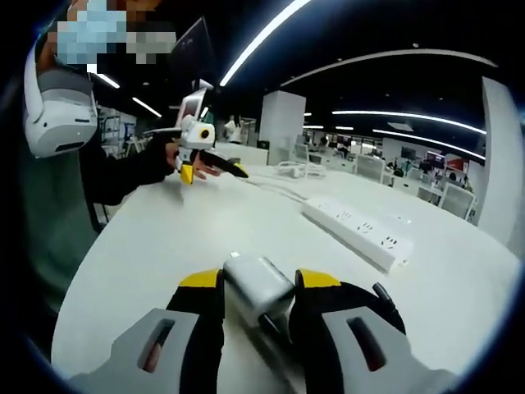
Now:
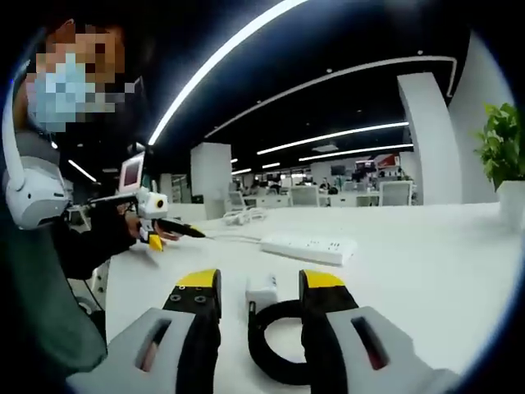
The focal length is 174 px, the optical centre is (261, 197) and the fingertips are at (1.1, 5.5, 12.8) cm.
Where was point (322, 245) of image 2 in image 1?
[375, 235]
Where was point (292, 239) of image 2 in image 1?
[342, 211]
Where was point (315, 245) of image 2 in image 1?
[366, 232]
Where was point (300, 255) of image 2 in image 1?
[344, 237]
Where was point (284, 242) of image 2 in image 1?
[331, 212]
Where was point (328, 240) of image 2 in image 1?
[383, 230]
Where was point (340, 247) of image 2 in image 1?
[395, 246]
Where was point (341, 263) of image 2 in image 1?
[389, 268]
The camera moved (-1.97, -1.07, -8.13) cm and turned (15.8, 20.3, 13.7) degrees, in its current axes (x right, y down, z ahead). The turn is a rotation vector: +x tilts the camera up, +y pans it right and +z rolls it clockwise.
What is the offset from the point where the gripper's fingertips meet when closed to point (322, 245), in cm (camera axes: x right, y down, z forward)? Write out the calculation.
In image 1: (375, 235)
Lens distortion: too large to triangulate
Estimated depth: about 31.2 cm
Right of the camera: about 11.9 cm
Down from the camera: about 9.4 cm
Offset = (right, down, depth) - fingertips = (11.9, 9.4, 31.2) - (1.1, 5.5, 12.8) = (10.8, 3.9, 18.4) cm
Would closing now pinch that exact spot? no
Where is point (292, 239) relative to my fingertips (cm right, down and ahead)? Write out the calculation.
In image 1: (342, 211)
Lens distortion: small
With the camera's turn undone = (342, 211) rotated by (-15.8, -20.3, -13.7) degrees = (284, 246)
Disparity in x = 284 - 292 = -8 px, too small to triangulate
Estimated depth: about 38.2 cm
Right of the camera: about 7.1 cm
Down from the camera: about 9.5 cm
Offset = (right, down, depth) - fingertips = (7.1, 9.5, 38.2) - (1.1, 5.5, 12.8) = (6.0, 4.0, 25.4) cm
Would closing now pinch that exact spot? no
